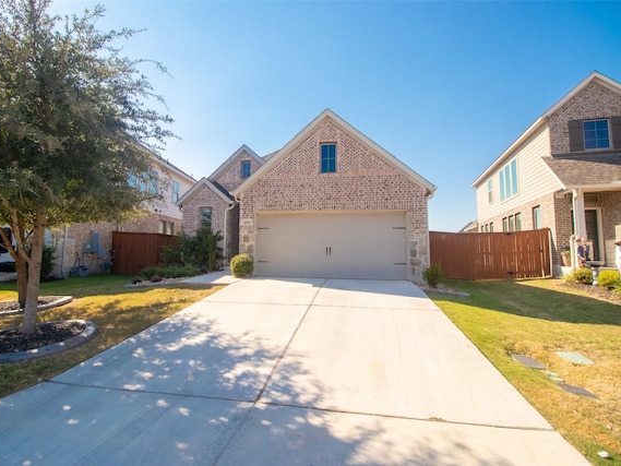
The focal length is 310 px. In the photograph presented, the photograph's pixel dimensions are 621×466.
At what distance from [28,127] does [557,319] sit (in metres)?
10.2

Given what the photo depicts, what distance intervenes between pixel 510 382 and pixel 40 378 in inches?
222

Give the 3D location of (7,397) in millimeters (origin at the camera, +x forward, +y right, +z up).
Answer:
(3274, -3295, -1787)

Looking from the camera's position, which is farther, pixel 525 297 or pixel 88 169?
pixel 525 297

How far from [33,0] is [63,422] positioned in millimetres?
5980

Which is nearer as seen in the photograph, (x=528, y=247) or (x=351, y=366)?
(x=351, y=366)

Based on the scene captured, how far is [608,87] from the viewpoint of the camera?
46.2 ft

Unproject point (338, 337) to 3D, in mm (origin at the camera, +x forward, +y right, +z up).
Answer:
(5129, 451, -1701)

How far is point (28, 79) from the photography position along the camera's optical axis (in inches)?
176

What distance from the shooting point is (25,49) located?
4438 mm

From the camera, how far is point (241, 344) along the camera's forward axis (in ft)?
15.9

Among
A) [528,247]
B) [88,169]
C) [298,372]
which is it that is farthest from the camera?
[528,247]

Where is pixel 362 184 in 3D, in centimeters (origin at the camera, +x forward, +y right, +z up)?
(1149, 188, 175)

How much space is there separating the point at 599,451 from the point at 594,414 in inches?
28.7

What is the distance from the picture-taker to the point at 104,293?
930 centimetres

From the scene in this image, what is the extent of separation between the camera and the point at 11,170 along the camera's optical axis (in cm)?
404

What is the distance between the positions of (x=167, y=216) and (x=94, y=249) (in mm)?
6754

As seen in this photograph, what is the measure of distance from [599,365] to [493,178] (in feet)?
63.4

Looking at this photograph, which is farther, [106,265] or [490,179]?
[490,179]

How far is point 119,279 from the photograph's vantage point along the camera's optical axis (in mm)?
13313

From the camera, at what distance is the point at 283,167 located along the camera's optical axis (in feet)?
39.7

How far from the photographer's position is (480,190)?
2392cm

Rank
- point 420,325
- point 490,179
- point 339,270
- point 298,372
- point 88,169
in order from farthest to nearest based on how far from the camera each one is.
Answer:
point 490,179 > point 339,270 > point 420,325 > point 88,169 > point 298,372
